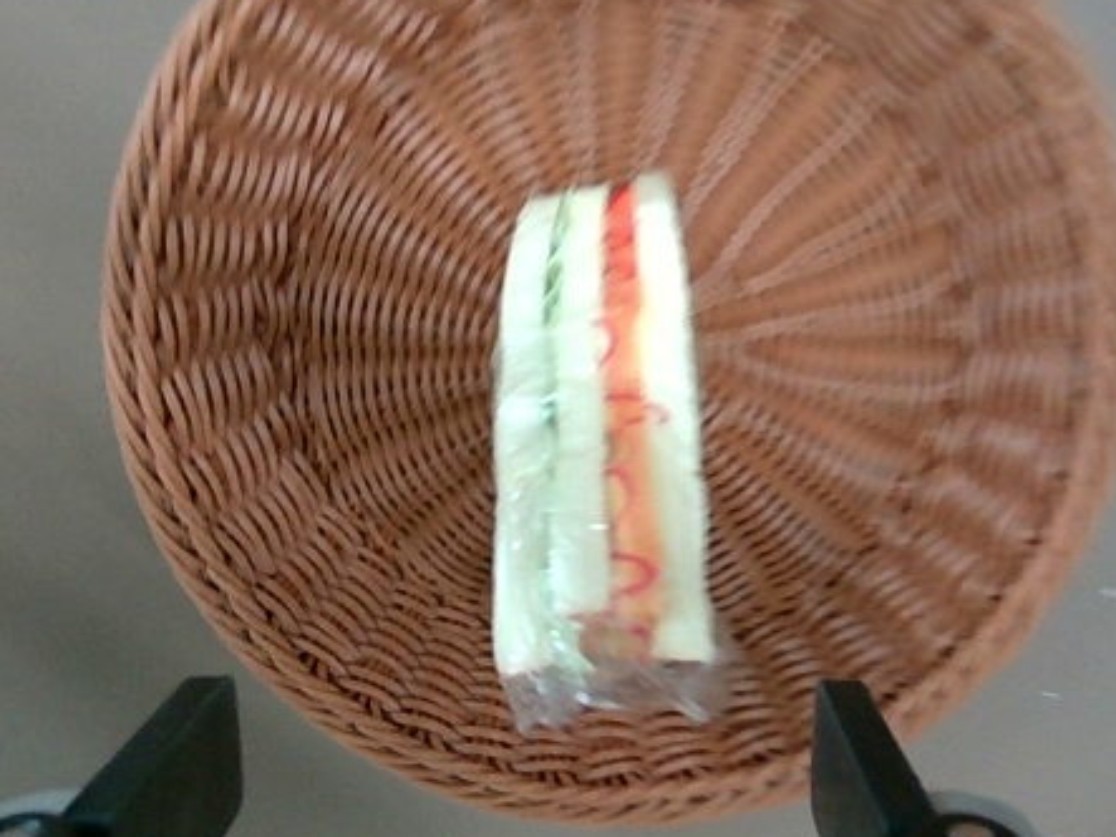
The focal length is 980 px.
What should the robot do to move the sandwich at (600, 457) to where the basket at (301, 142) is? Give the distances along the camera's left/right, up/down and forward/back. Measure in centimetres. Count right and up and forward as positive.
=> [-9.2, 9.1, 6.6]
Is the sandwich broader than 10 centimeters? Answer yes or no.
=> no
